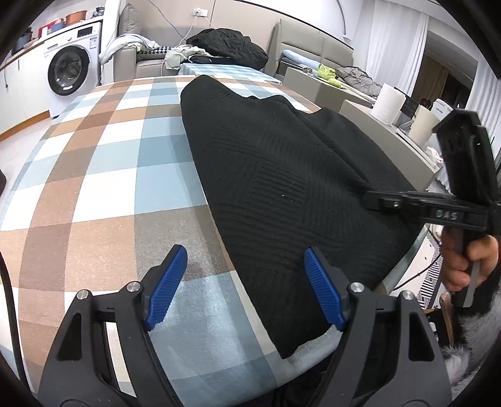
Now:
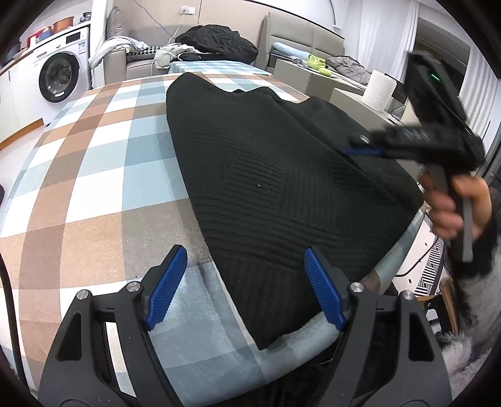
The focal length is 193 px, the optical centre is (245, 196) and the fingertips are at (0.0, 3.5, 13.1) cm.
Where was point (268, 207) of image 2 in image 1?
[291, 217]
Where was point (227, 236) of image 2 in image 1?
[251, 245]
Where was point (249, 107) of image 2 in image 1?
[265, 115]
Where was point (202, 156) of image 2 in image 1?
[221, 162]
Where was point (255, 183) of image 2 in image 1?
[278, 193]
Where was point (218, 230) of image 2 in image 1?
[242, 238]
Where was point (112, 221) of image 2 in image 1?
[124, 224]
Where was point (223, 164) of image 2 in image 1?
[245, 171]
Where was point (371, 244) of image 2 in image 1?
[380, 259]
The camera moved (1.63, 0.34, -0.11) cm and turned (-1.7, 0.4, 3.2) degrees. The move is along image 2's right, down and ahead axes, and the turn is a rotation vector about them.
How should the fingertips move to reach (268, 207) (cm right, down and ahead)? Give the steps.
Match in image 1: (291, 217)
Lens distortion: too large to triangulate
Estimated depth ≈ 17.4 cm
Right of the camera = (x − centre x) × depth ÷ focal length = (268 − 245) × 17.4 ÷ 193 = 2.1 cm
Down from the camera = (y − centre y) × depth ÷ focal length = (207 − 196) × 17.4 ÷ 193 = 1.0 cm
Offset = (right, down, depth) − fingertips = (2.1, 1.0, 17.4) − (0.0, 3.5, 13.1) = (2.1, -2.5, 4.3) cm
Would closing now pinch that exact spot? no
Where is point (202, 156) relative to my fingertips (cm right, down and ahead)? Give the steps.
Match in image 1: (221, 162)
Lens distortion: too large to triangulate
Estimated depth ≈ 20.6 cm
Right of the camera ≈ -4.7 cm
Down from the camera ≈ -4.5 cm
Offset = (right, down, depth) − fingertips = (-4.7, -4.5, 20.6) − (0.0, 3.5, 13.1) = (-4.7, -8.0, 7.5) cm
Would closing now pinch that exact spot? no
